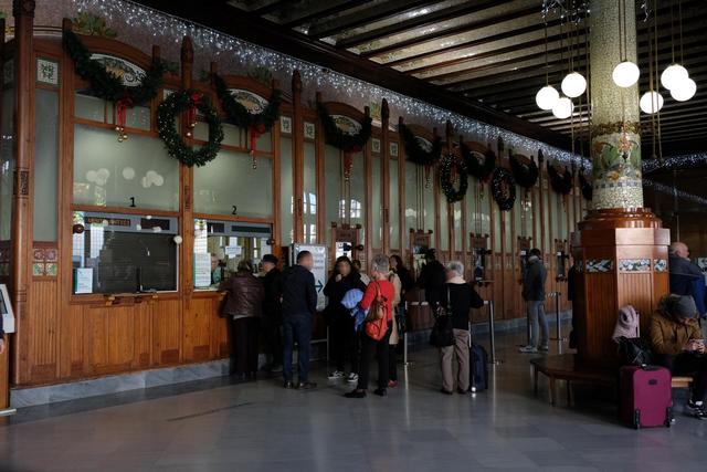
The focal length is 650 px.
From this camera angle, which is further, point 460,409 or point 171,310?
point 171,310

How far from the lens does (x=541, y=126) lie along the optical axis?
51.6 feet

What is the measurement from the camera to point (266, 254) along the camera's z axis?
8.45 metres

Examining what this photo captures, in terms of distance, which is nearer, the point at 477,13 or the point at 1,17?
the point at 1,17

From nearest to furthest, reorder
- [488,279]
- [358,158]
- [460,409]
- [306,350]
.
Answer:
[460,409] < [306,350] < [358,158] < [488,279]

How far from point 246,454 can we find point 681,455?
3.08 meters

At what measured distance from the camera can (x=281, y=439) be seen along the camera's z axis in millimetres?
5133

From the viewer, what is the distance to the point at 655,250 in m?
6.28

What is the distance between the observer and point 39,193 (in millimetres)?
6746

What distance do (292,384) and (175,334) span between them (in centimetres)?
159

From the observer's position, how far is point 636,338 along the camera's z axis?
577 cm

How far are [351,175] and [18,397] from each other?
19.3 feet

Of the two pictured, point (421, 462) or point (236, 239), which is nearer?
point (421, 462)

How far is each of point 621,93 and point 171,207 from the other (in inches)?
205

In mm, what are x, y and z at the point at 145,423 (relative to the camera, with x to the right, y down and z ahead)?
(-1817, 1639, 5676)

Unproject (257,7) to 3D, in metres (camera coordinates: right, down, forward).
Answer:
(-1.29, -3.08, 8.77)

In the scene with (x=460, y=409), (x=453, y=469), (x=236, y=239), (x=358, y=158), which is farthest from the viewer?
(x=358, y=158)

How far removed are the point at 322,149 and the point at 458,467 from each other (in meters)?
6.34

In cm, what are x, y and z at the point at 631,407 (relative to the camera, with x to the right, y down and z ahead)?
(229, 141, 535)

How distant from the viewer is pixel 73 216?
700cm

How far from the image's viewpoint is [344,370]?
27.5ft

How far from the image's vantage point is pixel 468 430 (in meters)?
5.36

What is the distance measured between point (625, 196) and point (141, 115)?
546cm
